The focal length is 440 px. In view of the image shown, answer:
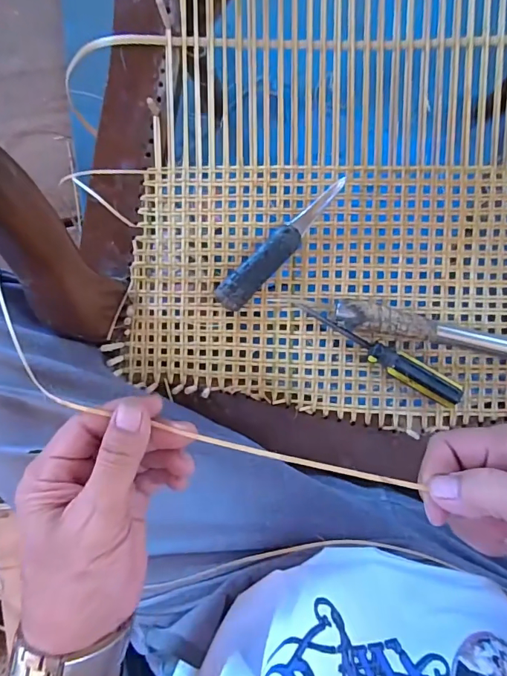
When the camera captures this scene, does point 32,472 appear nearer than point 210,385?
Yes

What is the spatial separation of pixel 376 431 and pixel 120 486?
0.833 feet

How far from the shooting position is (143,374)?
1.379 feet

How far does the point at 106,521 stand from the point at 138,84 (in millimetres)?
372

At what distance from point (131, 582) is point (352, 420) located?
23.7 centimetres

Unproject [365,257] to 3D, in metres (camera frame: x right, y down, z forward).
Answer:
(0.101, -0.073, 0.396)

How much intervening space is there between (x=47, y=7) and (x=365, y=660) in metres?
1.111

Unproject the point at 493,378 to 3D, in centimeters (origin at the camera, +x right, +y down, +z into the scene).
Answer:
(21.7, 3.7, 39.7)

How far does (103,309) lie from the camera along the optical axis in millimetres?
378

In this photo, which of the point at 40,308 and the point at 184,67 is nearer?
the point at 40,308

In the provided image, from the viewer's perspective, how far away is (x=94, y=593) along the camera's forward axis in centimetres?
22.3

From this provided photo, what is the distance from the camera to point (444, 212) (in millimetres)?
387

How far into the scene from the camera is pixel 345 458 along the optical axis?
0.414m

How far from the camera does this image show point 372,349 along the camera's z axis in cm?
38.6

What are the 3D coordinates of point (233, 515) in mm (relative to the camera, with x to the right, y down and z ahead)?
(-16, 142, 351)

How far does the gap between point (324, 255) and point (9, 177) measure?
0.255 meters

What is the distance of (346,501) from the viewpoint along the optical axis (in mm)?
384

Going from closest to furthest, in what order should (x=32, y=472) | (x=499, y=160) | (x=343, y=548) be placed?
(x=32, y=472) < (x=343, y=548) < (x=499, y=160)

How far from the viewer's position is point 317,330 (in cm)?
40.5

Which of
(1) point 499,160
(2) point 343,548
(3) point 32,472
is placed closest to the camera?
(3) point 32,472

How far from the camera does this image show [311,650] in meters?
0.232

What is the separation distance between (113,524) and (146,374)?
0.660 ft

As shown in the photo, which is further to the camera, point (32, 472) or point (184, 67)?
point (184, 67)
